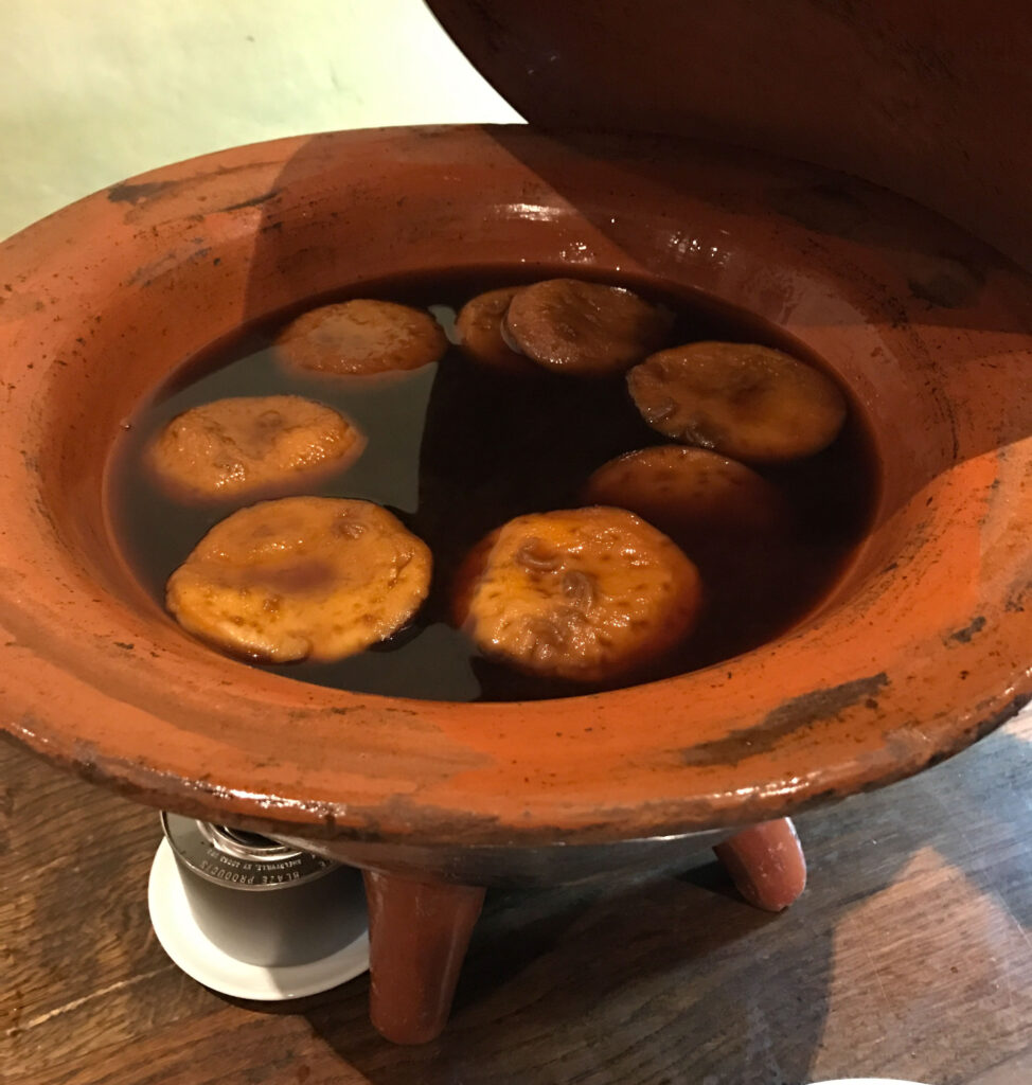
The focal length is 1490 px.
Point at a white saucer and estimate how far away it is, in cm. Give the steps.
Position in the image: (226, 965)
Opposite edges: (147, 905), (337, 985)
Apparent span = sqrt((337 - 147)**2 + (985 - 905)**2) = 206 px
Physical span ~ 9.2 cm
Depth = focal length * physical span / apparent span = 1490 * 9.2 / 206 = 66.5 cm
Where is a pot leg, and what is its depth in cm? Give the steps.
Position in the image: (414, 950)
Opposite edges: (404, 1042), (423, 882)
Apparent span = sqrt((423 - 404)**2 + (1042 - 882)**2) = 161 px
Physical span ~ 6.6 cm
Depth = focal length * physical span / apparent span = 1490 * 6.6 / 161 = 61.1 cm
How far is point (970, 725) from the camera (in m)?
0.453
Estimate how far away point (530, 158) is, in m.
0.739
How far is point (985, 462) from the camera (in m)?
0.541
